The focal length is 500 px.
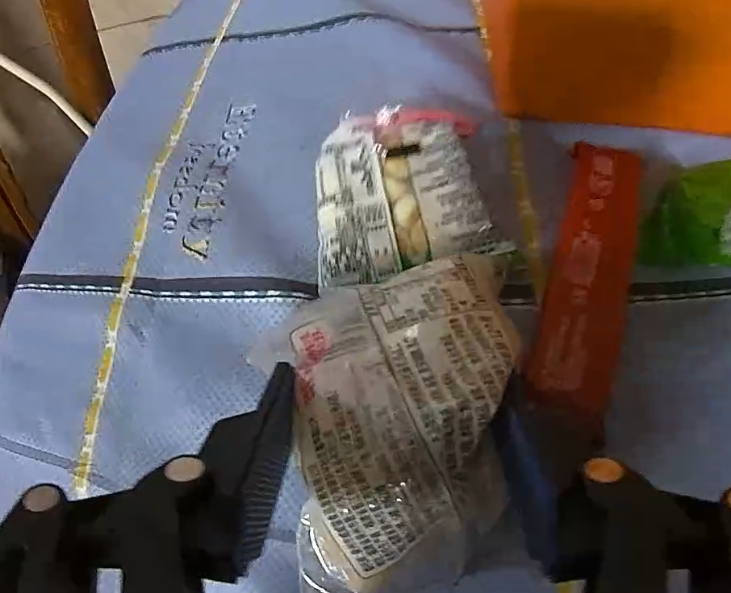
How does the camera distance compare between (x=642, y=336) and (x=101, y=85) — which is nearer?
(x=642, y=336)

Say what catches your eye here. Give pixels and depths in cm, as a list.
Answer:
- green pack (723,213): 14.1 cm
- box (682,28): 14.2 cm
- blue tablecloth (206,286): 17.9 cm
- red bar (586,286): 15.6 cm

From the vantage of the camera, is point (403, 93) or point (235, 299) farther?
point (403, 93)

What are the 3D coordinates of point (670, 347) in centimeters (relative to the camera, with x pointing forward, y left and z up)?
(15.1, -10.7, -2.0)

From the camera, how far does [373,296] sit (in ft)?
0.41

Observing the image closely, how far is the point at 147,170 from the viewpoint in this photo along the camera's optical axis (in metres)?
0.21

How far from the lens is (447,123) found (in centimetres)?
17.8

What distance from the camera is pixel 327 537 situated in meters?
0.11

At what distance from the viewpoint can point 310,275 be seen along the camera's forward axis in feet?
0.58

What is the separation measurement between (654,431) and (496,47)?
0.570ft

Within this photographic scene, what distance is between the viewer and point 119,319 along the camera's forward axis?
6.96 inches

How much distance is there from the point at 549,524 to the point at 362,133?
0.15 metres

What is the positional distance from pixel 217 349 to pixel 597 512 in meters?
0.13

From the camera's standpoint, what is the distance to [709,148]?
189 millimetres

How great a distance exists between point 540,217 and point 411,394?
105 mm

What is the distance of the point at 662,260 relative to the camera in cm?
16.6

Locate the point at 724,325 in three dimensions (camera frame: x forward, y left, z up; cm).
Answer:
(15.1, -13.3, -1.4)

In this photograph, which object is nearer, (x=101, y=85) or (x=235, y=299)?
(x=235, y=299)
